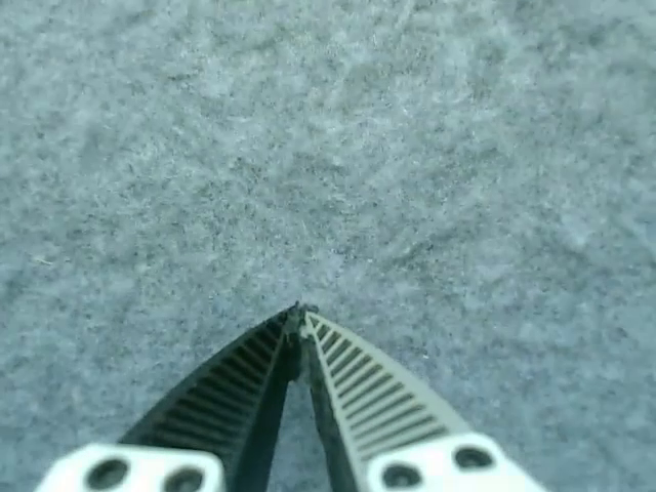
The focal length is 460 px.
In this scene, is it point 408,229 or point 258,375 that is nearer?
point 258,375

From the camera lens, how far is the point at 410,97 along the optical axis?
14.2 cm

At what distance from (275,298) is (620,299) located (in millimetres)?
100

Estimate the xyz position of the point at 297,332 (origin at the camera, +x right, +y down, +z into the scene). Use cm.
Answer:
(-0.8, 2.3, 12.0)

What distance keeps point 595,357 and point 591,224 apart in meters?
0.038

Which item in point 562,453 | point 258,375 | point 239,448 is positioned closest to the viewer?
point 239,448

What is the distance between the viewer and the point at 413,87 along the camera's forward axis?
14.2 cm

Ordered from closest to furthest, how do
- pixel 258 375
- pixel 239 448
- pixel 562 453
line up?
pixel 239 448 < pixel 258 375 < pixel 562 453

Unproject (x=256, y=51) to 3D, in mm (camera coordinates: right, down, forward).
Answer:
(-22, -61, 145)

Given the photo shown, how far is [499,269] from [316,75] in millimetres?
81

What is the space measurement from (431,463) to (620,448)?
0.299 ft

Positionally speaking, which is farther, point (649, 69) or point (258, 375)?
point (649, 69)

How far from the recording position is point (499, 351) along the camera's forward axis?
0.437 ft

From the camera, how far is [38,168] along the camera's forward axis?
143 millimetres

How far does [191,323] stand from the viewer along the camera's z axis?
5.38 inches

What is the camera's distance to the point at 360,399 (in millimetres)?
93

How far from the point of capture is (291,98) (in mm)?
143

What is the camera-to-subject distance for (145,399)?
0.135m

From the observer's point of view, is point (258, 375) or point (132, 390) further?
point (132, 390)

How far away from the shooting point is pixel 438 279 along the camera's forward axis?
0.136 metres

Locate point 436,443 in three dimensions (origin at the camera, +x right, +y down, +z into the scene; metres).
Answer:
(0.018, 0.032, 0.075)

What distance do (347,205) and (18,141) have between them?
0.104 m
